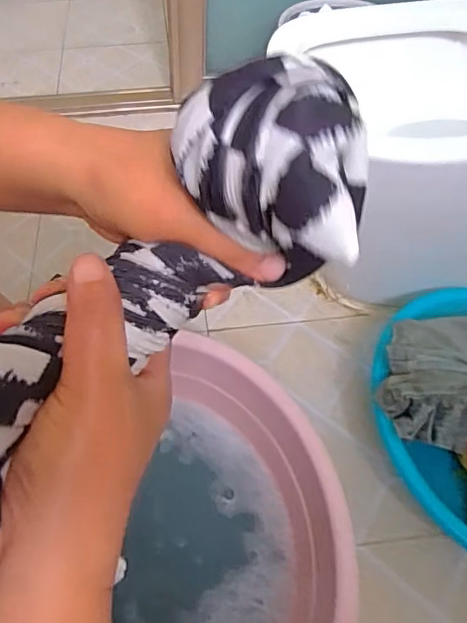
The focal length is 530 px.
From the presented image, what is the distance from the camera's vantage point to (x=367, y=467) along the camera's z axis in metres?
0.829

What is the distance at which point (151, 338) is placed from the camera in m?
0.241

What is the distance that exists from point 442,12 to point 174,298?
2.615ft

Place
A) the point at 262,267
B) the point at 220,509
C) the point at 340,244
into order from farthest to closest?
the point at 220,509 → the point at 262,267 → the point at 340,244

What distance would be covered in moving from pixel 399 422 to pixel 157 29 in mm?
1237

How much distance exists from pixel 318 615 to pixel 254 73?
62.7 cm

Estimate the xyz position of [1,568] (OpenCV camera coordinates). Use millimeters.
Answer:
(-81, 80, 208)

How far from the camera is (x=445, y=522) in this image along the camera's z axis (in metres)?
0.715

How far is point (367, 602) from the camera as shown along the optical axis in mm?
766

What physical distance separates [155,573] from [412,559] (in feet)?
1.060

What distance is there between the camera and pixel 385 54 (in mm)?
789

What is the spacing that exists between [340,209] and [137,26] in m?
1.478

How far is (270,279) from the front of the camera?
24.5 centimetres

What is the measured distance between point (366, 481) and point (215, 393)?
0.783 feet

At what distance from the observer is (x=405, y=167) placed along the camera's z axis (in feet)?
1.998

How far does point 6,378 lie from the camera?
206mm

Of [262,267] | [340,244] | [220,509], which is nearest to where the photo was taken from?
[340,244]

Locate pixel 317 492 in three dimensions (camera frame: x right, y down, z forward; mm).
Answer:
(93, 188, 730)

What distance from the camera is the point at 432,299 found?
2.782ft

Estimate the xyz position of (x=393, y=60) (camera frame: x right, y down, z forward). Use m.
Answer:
(0.257, -0.405, 0.783)

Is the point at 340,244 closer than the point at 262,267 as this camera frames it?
Yes
